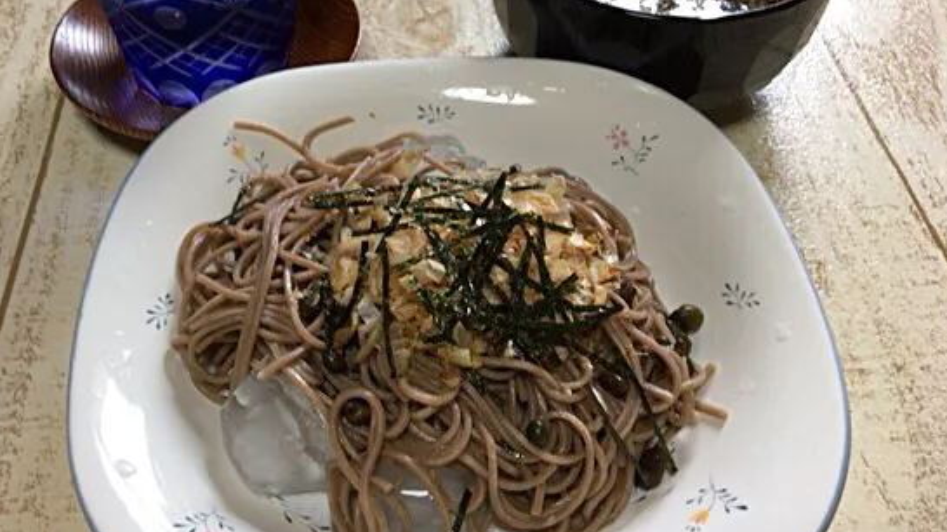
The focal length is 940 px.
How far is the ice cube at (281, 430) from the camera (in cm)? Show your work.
Edges: (276, 377), (276, 498)
Real size: about 3.4 cm
Size in the image = 498 - 377 = 121 px
Distance from the camera = focal length * real size / size in the image = 940 * 3.4 / 121 = 26.4 cm
